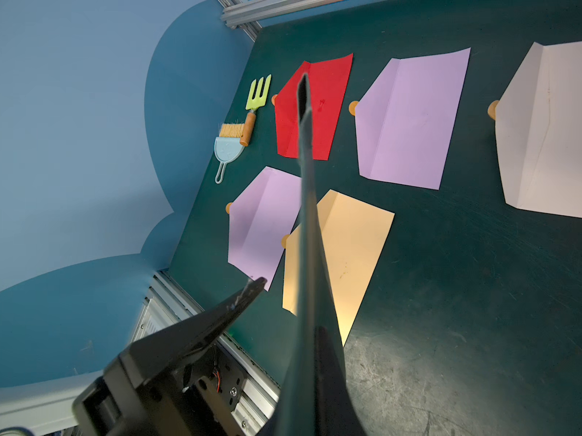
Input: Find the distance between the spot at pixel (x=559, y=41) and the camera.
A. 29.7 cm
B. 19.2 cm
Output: A
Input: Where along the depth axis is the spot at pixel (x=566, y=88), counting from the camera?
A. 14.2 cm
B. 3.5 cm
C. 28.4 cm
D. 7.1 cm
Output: C
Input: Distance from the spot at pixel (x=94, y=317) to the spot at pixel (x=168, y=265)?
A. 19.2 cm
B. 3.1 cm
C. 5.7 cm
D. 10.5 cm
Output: A
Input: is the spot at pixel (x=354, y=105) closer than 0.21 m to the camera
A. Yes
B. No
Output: B
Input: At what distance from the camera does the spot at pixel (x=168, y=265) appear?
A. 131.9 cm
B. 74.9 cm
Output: B
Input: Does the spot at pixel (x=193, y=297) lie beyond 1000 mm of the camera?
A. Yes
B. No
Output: B
